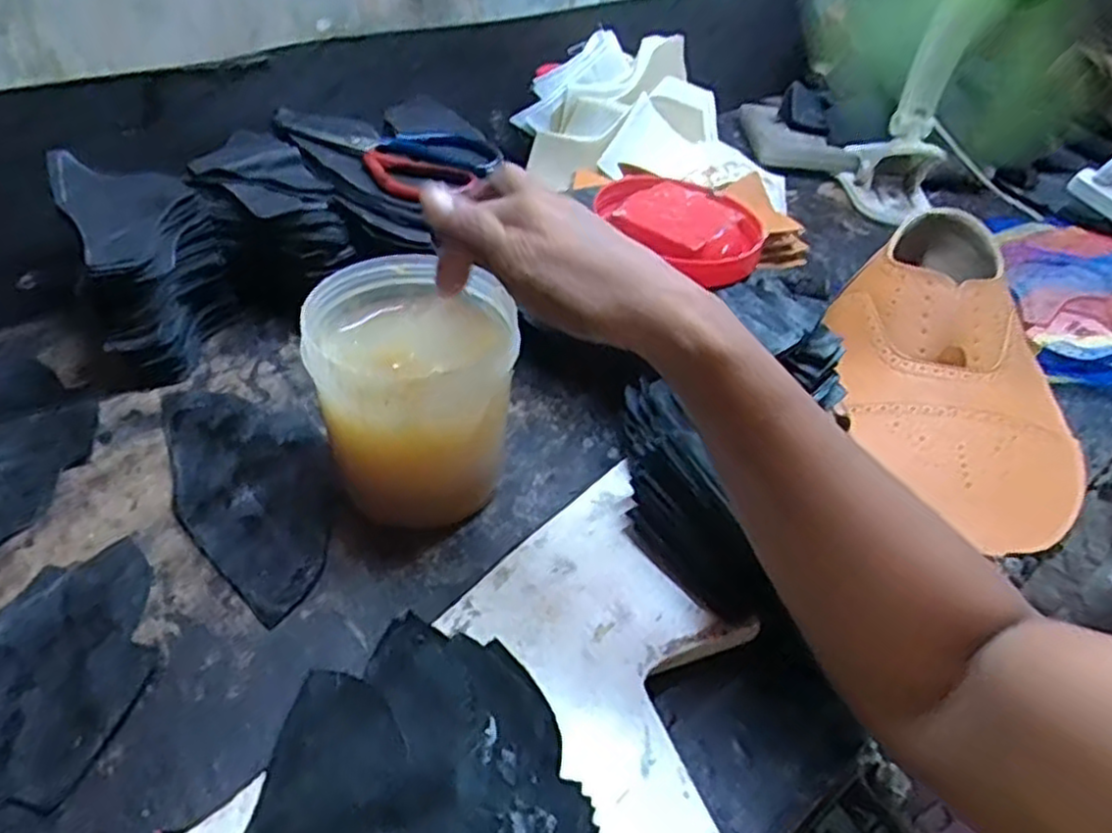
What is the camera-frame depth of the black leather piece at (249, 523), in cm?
48.1
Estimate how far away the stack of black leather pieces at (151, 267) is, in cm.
56.0
